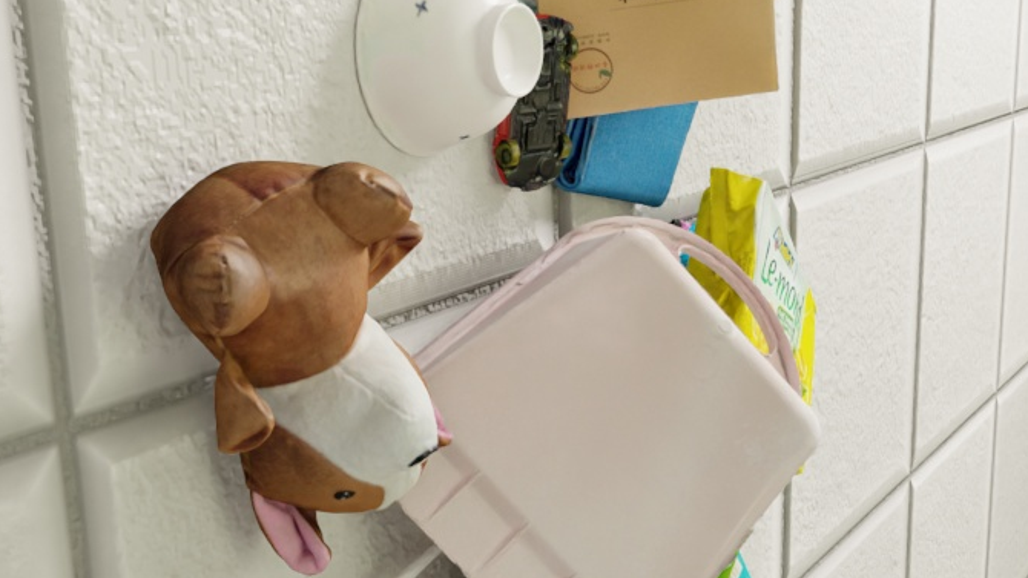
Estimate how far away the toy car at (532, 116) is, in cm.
84.8
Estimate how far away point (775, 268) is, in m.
1.01
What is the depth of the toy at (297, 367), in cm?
65.7
